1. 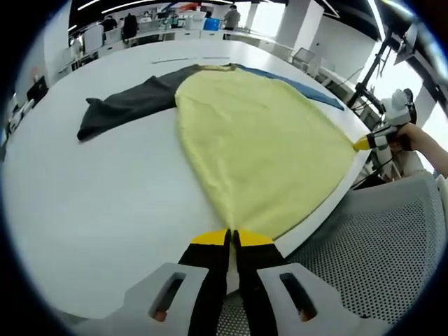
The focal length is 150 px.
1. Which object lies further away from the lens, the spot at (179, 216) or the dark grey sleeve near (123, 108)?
dark grey sleeve near (123, 108)
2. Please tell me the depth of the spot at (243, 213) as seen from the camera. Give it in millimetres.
144
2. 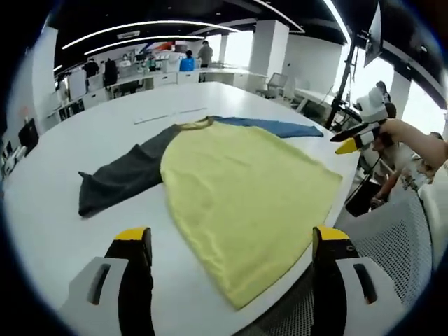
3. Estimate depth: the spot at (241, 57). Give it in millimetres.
4160
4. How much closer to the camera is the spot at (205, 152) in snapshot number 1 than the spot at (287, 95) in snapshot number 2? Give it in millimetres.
2566
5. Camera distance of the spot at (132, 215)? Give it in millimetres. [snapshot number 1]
124
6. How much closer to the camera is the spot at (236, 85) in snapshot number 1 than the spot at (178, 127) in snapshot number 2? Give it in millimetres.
96
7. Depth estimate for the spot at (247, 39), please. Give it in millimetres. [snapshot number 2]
3705
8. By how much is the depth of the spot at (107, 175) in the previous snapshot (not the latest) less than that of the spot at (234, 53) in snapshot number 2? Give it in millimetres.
4146
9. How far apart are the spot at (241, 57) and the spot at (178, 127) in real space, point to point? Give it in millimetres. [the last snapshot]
5327
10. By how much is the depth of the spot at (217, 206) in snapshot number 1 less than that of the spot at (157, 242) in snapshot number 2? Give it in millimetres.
24
